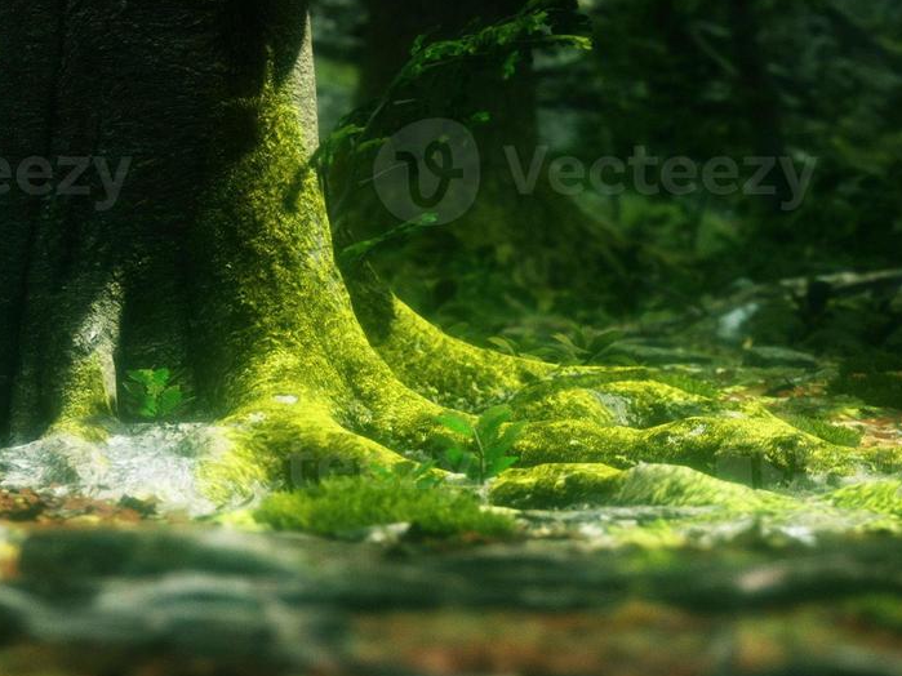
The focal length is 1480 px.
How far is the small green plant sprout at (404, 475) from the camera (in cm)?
492.2
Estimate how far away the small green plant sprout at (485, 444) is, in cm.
514.5
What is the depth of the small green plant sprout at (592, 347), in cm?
755.9
